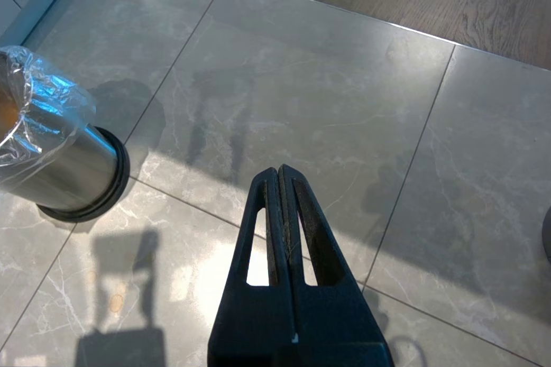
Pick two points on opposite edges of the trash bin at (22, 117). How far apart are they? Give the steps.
True span ~ 21.3 cm
Endpoints: (9, 192), (35, 54)
Span in pixels = sqrt((35 - 9)**2 + (192 - 54)**2) = 140 px
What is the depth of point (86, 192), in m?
0.68
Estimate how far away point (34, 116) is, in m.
0.48
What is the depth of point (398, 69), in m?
0.75
